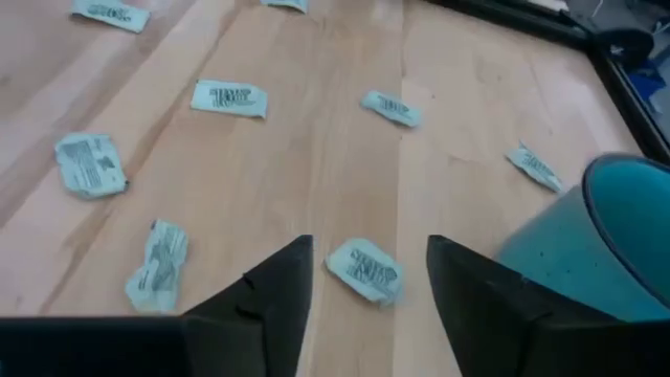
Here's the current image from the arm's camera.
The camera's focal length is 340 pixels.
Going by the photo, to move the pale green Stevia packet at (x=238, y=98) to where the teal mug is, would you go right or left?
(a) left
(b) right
b
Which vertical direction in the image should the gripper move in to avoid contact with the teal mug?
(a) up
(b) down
a
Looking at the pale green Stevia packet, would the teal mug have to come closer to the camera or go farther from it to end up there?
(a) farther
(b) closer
a
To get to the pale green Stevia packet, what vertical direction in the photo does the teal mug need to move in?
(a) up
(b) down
a
